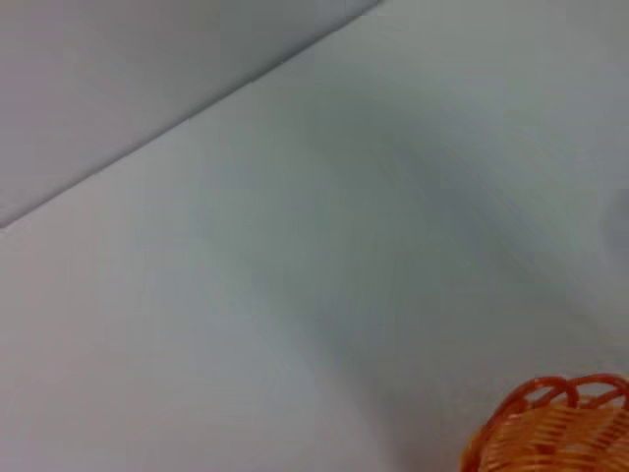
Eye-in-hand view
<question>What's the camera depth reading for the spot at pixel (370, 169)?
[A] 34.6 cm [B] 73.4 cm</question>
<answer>A</answer>
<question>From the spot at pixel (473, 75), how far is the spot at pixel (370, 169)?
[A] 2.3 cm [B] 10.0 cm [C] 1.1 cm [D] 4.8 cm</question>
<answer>B</answer>
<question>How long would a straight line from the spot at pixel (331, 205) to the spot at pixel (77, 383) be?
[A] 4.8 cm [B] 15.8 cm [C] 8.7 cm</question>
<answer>B</answer>
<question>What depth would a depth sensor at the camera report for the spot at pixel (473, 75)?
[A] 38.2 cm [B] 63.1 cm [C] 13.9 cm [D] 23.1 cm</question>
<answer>A</answer>
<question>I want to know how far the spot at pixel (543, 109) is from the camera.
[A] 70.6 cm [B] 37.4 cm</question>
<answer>B</answer>
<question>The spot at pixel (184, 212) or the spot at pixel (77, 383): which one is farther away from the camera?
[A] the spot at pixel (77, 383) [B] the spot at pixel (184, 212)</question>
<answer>B</answer>
